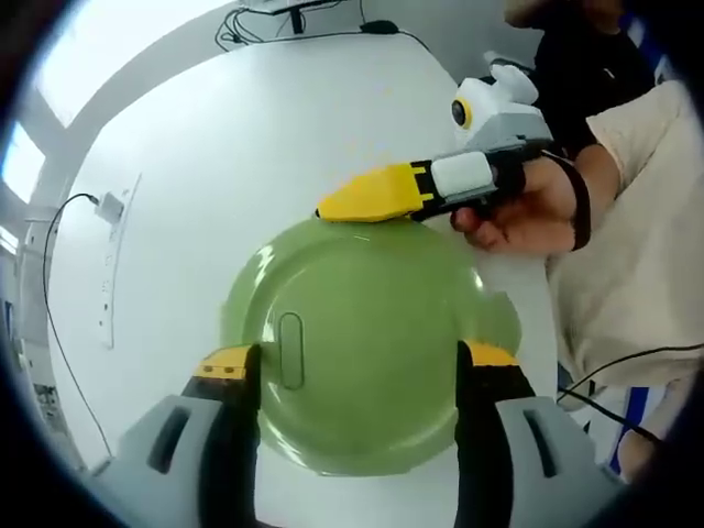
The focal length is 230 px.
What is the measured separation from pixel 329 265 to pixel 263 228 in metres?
0.121

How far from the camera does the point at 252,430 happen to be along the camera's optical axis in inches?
2.64

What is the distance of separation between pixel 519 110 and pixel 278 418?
250mm

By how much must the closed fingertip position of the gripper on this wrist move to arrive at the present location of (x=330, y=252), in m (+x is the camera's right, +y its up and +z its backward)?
(-0.014, 0.050, -0.007)

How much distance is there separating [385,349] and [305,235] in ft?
0.253

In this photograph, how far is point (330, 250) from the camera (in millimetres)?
131

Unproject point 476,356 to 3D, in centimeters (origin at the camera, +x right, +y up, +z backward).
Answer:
(5.5, -4.9, -9.0)

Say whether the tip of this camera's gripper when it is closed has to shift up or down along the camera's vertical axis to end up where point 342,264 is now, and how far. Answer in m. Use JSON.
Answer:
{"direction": "up", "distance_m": 0.044}

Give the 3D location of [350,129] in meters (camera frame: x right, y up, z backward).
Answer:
(-0.011, 0.151, -0.258)

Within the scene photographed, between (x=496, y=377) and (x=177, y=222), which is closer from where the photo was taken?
(x=496, y=377)

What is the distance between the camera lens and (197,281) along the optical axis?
0.198 meters

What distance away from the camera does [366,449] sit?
96mm

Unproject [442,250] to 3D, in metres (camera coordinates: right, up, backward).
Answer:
(0.049, 0.001, -0.130)

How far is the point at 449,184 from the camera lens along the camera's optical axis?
10.9 cm

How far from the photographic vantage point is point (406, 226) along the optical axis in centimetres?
13.3

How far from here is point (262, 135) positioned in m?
0.258

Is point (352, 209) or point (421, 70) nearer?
point (352, 209)

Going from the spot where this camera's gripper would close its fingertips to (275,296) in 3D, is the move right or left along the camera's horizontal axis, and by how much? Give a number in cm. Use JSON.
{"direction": "left", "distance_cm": 4.5}

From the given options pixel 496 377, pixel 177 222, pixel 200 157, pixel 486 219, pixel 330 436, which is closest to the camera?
pixel 496 377

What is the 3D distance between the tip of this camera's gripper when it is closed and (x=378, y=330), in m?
0.017

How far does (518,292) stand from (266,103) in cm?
41.4

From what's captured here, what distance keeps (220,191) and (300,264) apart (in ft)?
0.597

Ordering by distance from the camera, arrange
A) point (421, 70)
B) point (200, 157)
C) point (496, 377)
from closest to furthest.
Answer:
point (496, 377) < point (200, 157) < point (421, 70)

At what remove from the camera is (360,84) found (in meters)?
0.294

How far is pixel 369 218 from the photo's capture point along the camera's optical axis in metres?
0.122

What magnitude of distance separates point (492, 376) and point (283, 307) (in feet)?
0.365

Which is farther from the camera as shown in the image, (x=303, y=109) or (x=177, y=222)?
(x=303, y=109)
